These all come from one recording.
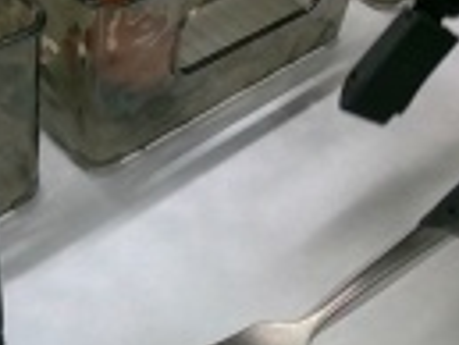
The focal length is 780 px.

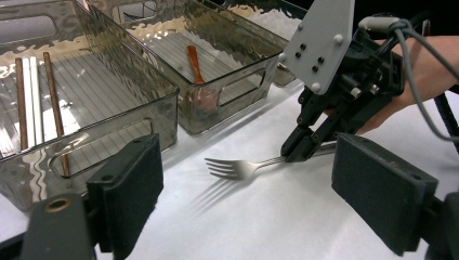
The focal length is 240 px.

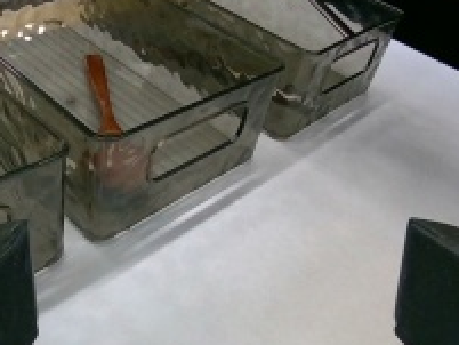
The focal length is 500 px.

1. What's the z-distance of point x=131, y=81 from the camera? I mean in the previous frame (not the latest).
Roughly 30.9cm
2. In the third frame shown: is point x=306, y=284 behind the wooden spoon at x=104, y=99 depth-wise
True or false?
False
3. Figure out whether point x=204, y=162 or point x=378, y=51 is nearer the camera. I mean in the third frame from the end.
Point x=378, y=51
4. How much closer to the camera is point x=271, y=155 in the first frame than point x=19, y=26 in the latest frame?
13.8cm
